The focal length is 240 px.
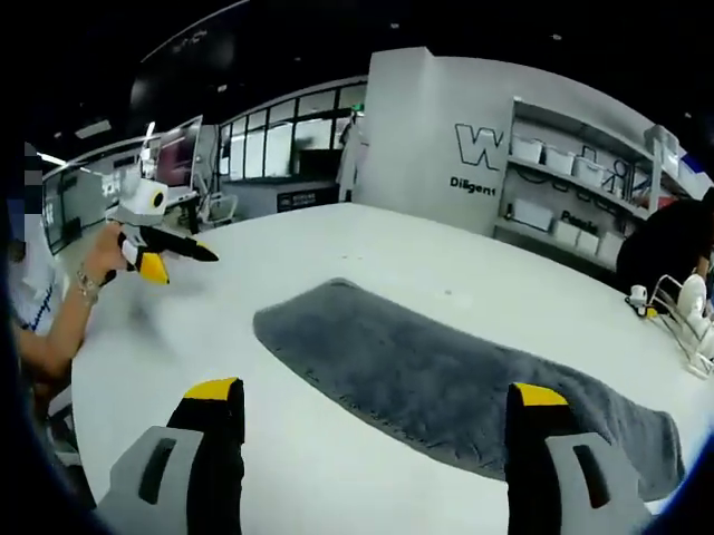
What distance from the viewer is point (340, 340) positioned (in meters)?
0.268

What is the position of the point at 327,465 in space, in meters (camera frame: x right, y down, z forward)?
(-0.033, 0.146, 0.139)

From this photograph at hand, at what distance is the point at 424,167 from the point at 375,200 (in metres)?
0.695

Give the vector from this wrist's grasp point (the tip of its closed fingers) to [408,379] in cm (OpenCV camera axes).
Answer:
(2.9, 4.8, 9.6)

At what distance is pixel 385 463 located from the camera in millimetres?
146

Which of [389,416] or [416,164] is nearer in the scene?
[389,416]

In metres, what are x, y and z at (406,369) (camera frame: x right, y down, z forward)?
(0.039, 0.097, 0.236)

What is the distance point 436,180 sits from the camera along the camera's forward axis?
2384mm

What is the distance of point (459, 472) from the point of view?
0.443 ft

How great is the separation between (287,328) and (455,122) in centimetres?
267.9

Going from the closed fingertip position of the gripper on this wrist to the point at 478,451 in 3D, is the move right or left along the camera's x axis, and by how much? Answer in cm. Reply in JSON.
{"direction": "right", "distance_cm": 8.0}

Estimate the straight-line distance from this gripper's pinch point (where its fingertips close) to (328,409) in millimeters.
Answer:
103

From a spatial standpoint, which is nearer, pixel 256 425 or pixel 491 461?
pixel 491 461

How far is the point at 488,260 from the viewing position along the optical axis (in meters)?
0.602

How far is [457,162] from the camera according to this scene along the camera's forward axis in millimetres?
2211

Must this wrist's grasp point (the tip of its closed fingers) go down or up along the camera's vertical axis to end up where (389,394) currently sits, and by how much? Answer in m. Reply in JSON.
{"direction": "down", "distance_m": 0.055}

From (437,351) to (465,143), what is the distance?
2.559 metres

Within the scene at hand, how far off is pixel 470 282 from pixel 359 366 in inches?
12.84

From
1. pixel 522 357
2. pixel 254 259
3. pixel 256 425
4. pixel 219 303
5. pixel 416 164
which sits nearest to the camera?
pixel 256 425

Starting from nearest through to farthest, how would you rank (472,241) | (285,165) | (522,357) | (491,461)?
(491,461) < (522,357) < (472,241) < (285,165)

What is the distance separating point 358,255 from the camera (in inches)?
20.62

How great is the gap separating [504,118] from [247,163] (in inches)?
212.58

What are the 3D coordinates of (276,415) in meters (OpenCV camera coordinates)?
(-0.084, 0.123, 0.175)

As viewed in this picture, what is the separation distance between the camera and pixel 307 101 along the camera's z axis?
3367 millimetres

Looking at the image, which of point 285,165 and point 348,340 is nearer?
point 348,340

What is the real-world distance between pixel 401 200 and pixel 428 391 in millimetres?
2605

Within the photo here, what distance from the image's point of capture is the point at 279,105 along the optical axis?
3.693m
